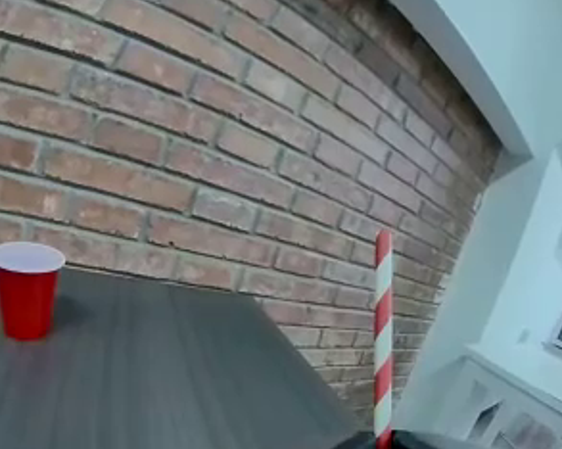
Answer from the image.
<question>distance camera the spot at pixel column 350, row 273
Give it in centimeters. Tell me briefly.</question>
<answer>It's roughly 72.4 cm from the lens.</answer>
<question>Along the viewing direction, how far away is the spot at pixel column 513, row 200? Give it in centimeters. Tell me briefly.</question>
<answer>The depth is 80.7 cm.</answer>
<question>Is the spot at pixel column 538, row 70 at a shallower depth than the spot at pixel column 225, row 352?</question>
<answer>nope</answer>
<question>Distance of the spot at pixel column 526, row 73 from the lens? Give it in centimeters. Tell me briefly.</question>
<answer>The camera is 66.8 cm from the spot at pixel column 526, row 73.</answer>
